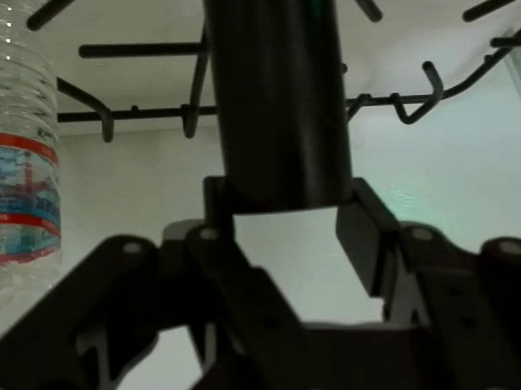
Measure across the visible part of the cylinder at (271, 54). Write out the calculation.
Actual span ≈ 3.7 cm
Opposite edges: (211, 61), (338, 47)
Span in pixels = √((338 - 211)² + (61 - 47)²) = 128 px
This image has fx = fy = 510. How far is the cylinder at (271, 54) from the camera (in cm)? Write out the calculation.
Distance from the camera = focal length · actual span / span in pixels = 510 · 3.7 / 128 = 14.7 cm
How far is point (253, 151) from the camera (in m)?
0.147
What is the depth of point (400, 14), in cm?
32.0
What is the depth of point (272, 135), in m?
0.144
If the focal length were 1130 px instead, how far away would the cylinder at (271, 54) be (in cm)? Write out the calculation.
Distance from the camera = focal length · actual span / span in pixels = 1130 · 3.7 / 128 = 32.7 cm
